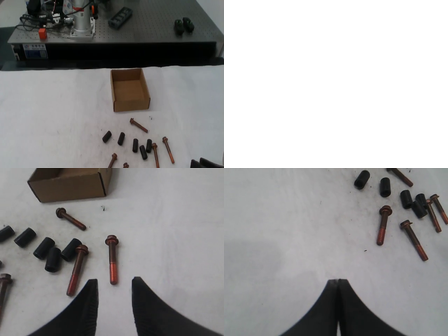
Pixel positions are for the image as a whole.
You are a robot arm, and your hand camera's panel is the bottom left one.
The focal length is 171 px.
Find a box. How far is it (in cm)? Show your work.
Location: (70, 186)
Edge pixels: (29, 185), (108, 185)
Size in pixels = 108 - 29 = 79 px
Actual size ≈ 16.2 cm
Depth = focal length · actual size / size in pixels = 171 · 16.2 / 79 = 35.1 cm
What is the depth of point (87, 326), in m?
0.07
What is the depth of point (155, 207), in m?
0.31
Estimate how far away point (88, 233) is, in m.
0.30
